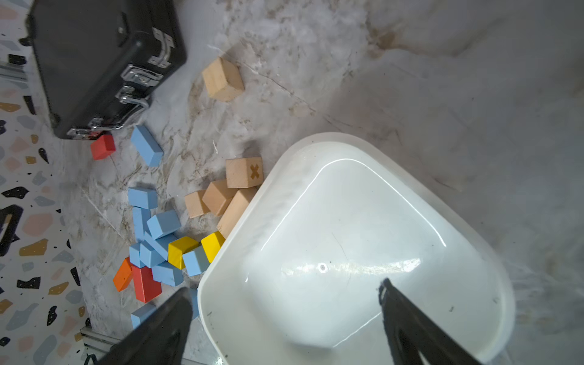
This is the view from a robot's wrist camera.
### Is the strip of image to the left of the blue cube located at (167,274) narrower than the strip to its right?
Yes.

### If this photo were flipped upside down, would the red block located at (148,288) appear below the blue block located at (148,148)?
No.

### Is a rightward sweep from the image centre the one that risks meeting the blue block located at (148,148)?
No.

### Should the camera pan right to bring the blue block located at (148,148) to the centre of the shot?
No.

